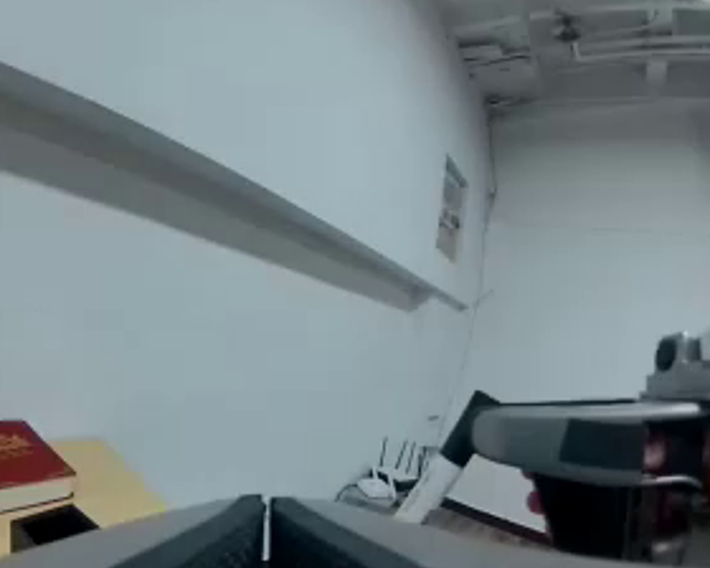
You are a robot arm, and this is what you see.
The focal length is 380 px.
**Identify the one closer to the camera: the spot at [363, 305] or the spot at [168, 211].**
the spot at [168, 211]

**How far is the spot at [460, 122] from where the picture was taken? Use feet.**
8 feet

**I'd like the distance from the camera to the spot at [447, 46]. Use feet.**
8 feet

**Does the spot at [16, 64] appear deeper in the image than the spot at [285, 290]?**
no

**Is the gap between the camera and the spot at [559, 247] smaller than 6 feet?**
no

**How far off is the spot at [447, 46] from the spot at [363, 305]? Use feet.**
6 feet

